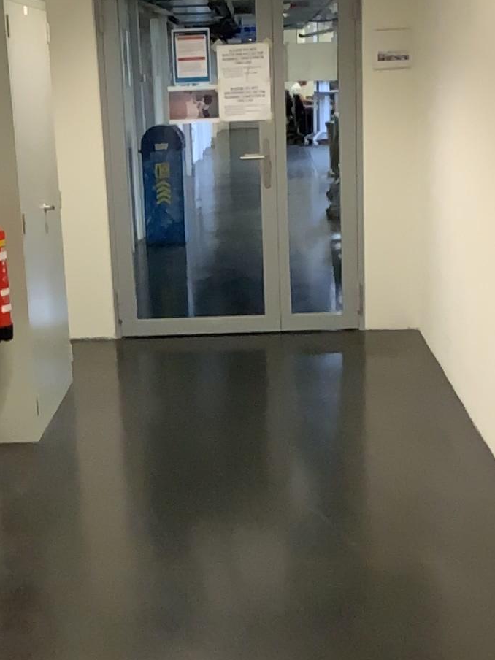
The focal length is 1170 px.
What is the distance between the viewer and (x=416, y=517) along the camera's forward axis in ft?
13.3

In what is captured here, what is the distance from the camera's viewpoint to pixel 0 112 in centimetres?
484

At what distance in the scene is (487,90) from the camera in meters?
4.52

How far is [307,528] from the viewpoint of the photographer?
401 centimetres

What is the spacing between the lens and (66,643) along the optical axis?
3.23 m

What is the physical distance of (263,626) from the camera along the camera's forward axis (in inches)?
130

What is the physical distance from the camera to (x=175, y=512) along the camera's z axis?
13.8 feet
